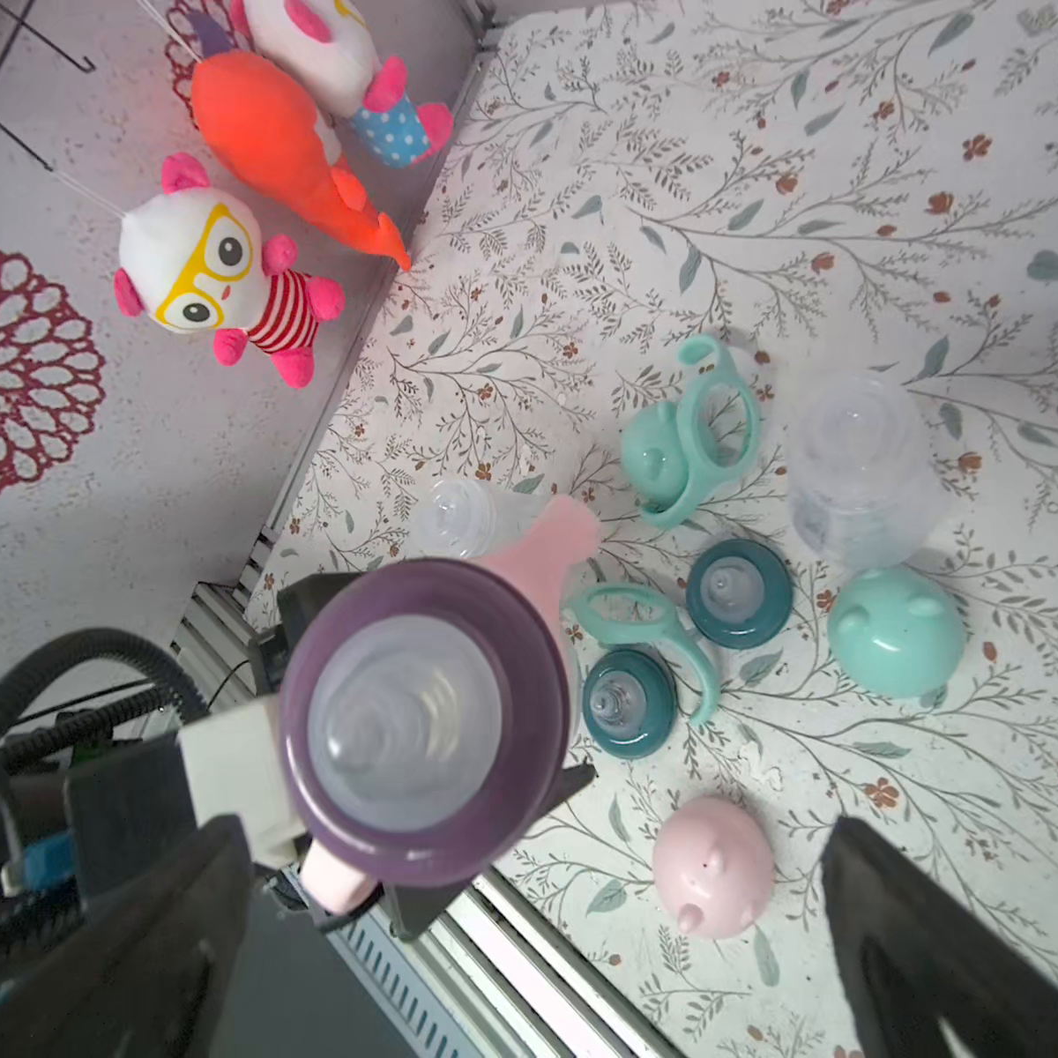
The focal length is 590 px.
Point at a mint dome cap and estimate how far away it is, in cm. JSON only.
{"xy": [892, 632], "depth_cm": 30.8}
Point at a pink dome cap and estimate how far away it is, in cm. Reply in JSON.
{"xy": [712, 866], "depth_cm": 32.2}
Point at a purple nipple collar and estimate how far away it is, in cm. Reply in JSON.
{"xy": [421, 724], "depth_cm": 11.3}
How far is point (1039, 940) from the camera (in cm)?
29.2
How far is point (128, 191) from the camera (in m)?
0.538
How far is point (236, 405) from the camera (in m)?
0.684
